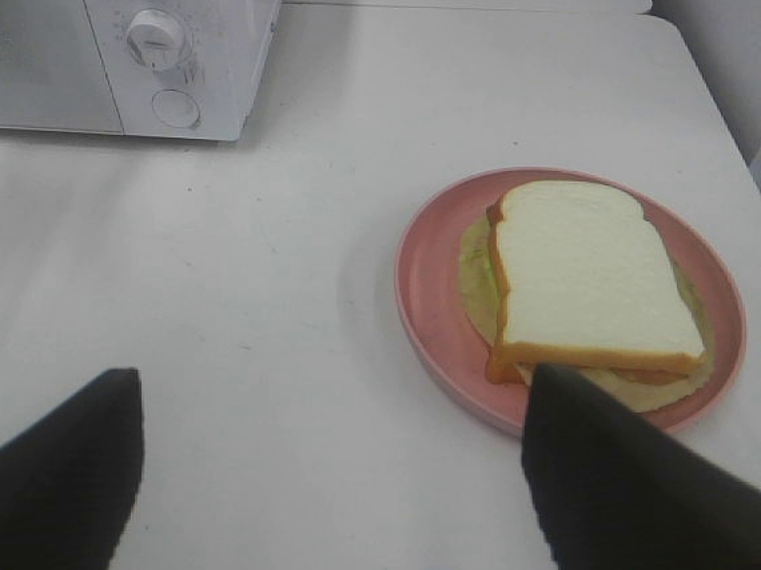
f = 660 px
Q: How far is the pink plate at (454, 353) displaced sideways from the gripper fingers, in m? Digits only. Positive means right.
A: 0.080
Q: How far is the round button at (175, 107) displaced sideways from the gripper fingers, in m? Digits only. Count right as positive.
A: -0.112
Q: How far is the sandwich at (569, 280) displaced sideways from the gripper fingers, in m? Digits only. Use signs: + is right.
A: 0.142
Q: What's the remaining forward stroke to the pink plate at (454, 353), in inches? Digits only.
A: 10.0
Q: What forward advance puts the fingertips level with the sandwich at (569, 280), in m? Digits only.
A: 0.250
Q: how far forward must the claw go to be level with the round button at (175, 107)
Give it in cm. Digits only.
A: 41.5
